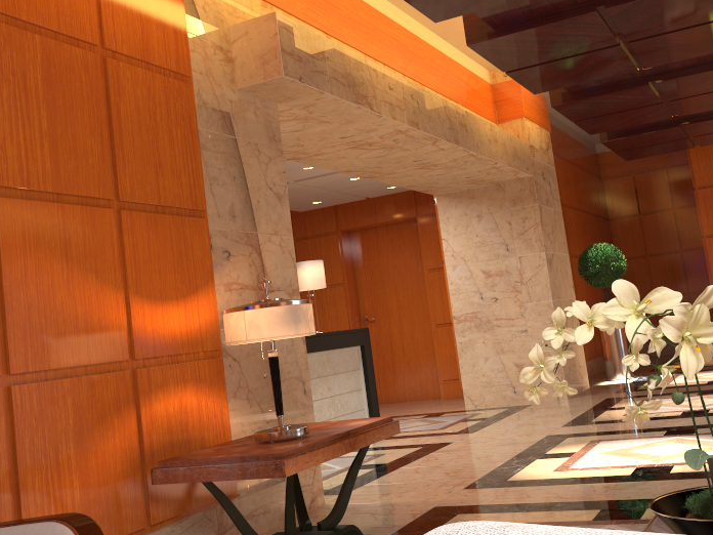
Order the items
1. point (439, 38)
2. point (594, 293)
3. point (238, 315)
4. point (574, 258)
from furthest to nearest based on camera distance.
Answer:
point (594, 293), point (574, 258), point (439, 38), point (238, 315)

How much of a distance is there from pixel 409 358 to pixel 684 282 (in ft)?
20.8

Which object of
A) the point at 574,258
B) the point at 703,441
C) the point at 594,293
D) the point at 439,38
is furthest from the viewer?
the point at 594,293

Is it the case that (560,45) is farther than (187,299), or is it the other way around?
(560,45)

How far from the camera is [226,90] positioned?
5.71 meters

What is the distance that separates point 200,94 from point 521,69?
3839 mm

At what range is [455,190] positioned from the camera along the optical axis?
1149cm

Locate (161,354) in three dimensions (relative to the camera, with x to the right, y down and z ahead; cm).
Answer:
(-100, 44, 468)

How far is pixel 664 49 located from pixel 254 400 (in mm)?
5174

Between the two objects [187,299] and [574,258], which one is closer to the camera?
[187,299]

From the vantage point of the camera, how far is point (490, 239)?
37.5ft

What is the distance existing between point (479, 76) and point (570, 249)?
399 cm

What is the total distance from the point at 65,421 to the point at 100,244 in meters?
0.87

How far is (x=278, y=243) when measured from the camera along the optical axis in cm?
601

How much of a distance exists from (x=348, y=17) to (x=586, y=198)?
9238mm

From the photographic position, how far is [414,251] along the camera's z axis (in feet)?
44.9

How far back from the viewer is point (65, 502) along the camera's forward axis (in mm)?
3953

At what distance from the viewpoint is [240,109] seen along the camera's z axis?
5.82 metres

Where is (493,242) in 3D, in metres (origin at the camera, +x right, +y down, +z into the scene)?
(1.72, -0.32, 11.42)

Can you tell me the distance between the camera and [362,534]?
4927 mm

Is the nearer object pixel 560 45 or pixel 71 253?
pixel 71 253

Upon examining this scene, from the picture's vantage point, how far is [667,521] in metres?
1.79

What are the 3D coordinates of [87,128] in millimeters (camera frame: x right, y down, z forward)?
(-1317, -680, 4409)
